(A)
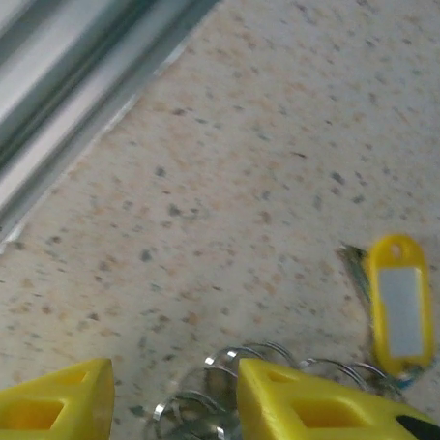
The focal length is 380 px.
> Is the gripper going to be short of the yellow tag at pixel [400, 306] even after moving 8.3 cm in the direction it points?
no
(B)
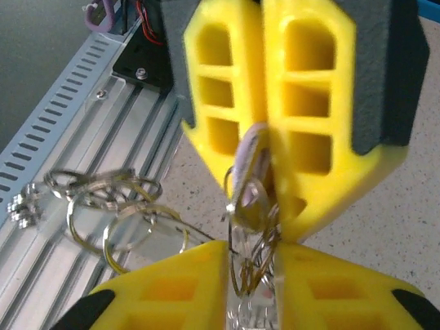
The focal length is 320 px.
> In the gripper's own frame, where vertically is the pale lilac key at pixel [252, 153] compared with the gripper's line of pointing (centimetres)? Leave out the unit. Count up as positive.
3.6
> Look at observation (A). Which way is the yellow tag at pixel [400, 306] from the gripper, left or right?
right
